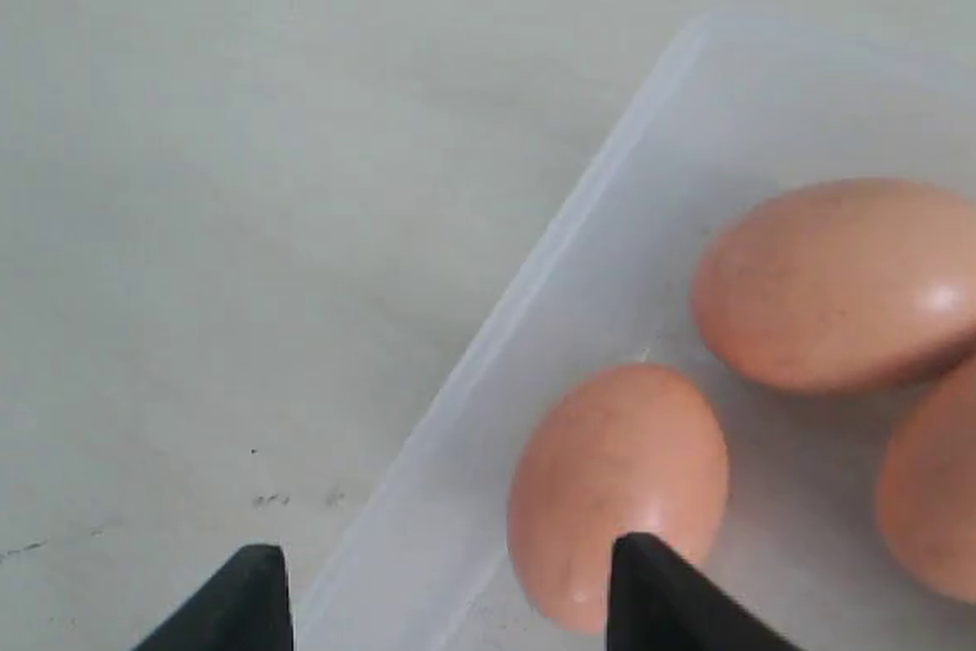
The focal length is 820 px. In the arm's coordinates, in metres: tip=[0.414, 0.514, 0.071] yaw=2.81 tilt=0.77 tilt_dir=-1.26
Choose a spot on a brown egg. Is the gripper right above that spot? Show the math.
Brown egg: at (622, 494)
Where the gripper would land: (568, 596)
Gap right in the picture ≈ 0.012 m
Gap up in the picture ≈ 0.019 m
Picture right, in the arm's axes = (cos(yaw), sin(yaw)) = (cos(2.81), sin(2.81)) = (-0.946, 0.326)
Picture up, in the arm's axes = (-sin(yaw), cos(yaw)) = (-0.326, -0.946)
Move = gap right × picture right + gap up × picture up = 0.012 × (-0.946, 0.326) + 0.019 × (-0.326, -0.946) = (-0.018, -0.014) m
Goal = tip + move = (0.414, 0.514) + (-0.018, -0.014) = (0.396, 0.500) m
Distance to move = √((-0.018)² + (-0.014)²) = 0.023 m
Lined up (within 0.02 m)? 0.023 ≥ 0.02, so no
